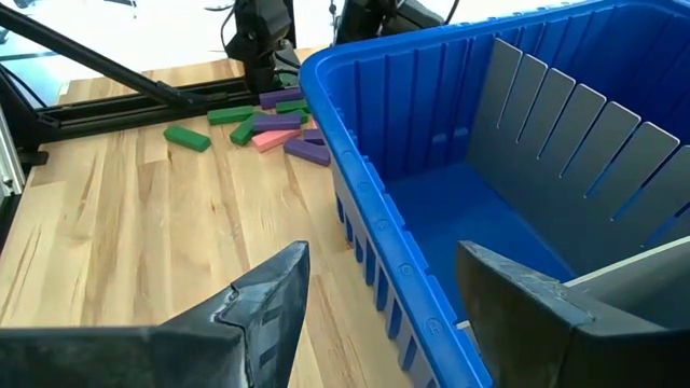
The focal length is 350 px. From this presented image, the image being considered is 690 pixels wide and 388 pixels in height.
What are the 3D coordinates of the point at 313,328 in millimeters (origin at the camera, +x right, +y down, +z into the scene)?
(-40, 139, 361)

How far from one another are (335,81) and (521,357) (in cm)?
31.6

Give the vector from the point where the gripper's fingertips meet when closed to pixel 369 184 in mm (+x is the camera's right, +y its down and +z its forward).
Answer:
(1, -25, 115)

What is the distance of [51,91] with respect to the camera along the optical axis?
2.040 ft

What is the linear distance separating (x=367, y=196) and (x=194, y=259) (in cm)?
28.6

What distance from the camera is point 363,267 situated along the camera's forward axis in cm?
37.4

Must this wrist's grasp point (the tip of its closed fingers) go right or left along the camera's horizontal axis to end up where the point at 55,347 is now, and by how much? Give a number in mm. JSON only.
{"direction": "left", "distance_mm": 40}

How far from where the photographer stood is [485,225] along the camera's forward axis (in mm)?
441

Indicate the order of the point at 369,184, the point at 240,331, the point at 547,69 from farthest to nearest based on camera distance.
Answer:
the point at 547,69, the point at 369,184, the point at 240,331

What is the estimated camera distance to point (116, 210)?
45.6 centimetres

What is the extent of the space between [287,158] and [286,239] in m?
0.146

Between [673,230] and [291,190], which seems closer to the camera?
[673,230]

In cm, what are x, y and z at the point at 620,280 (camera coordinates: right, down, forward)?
(17.1, 5.5, 21.9)

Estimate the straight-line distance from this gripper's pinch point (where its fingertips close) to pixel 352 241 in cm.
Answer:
32.6

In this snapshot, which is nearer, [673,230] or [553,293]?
[553,293]

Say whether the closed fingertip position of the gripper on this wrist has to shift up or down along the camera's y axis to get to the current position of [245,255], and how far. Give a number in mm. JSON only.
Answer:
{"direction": "down", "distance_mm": 55}

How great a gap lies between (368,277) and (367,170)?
0.178 m

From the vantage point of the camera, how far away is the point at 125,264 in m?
0.405

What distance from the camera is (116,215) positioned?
17.78 inches

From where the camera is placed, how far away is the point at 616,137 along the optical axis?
0.297 metres

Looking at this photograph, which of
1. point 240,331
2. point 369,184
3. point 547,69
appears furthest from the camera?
point 547,69

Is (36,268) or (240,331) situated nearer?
(240,331)

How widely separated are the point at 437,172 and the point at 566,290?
1.446 ft

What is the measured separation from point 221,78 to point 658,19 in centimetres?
65.9

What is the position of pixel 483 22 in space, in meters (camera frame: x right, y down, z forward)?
(0.143, -0.187, 0.374)

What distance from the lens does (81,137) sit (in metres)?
0.549

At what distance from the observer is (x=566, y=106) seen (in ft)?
1.084
